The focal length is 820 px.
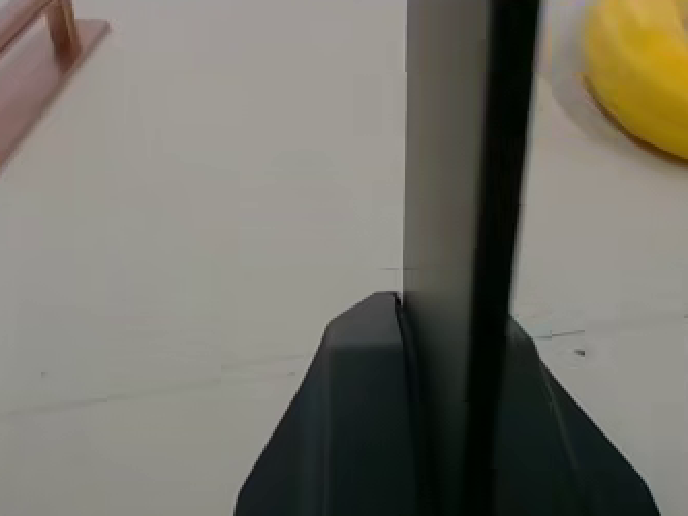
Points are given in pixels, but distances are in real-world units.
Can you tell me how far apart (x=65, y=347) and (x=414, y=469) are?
0.16 m

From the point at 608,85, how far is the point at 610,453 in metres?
0.23

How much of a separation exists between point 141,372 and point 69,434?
0.90 inches

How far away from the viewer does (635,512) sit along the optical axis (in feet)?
0.22

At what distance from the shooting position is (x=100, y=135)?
0.30 m

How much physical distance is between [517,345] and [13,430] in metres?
0.14

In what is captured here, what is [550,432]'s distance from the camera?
0.07 meters

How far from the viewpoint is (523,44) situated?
2.01 inches

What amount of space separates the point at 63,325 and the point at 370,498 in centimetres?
17.0

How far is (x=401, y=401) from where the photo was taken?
7.3cm

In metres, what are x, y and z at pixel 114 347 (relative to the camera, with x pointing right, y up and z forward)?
(-0.060, -0.023, 0.207)

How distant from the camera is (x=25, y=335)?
0.21 metres

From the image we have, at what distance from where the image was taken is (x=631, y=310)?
0.678 ft

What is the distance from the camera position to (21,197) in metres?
0.27

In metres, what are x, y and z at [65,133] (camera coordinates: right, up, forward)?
(-0.107, 0.047, 0.301)

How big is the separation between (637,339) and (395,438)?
0.476ft

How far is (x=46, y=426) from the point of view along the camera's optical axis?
18.7 centimetres

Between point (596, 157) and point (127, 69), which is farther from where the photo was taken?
point (127, 69)

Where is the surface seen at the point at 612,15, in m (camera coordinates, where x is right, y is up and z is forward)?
(0.096, 0.088, 0.290)
